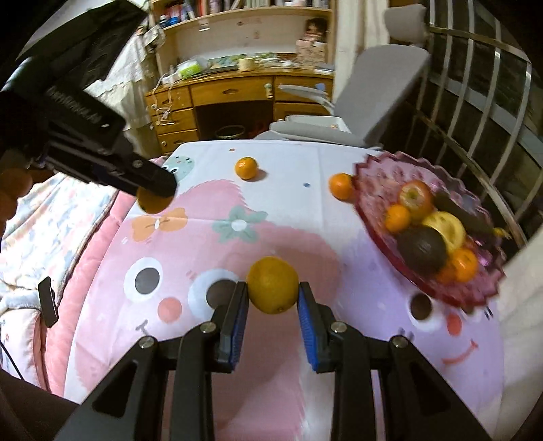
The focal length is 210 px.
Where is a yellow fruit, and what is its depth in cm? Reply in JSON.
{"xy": [272, 281], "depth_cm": 10.6}
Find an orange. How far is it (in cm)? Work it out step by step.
Pixel: (246, 169)
Endpoints: (234, 168), (258, 168)
Apparent size = 258 - 234 = 24 px
Actual size ≈ 4.0 cm
Distance from the camera = focal length * actual size / apparent size = 210 * 4.0 / 24 = 35.0 cm
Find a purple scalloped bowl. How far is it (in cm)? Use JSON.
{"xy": [379, 178], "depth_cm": 28.5}
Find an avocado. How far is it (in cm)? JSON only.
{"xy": [423, 248], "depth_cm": 18.4}
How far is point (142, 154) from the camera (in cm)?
119.6
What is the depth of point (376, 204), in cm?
27.2
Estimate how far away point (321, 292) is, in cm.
22.6
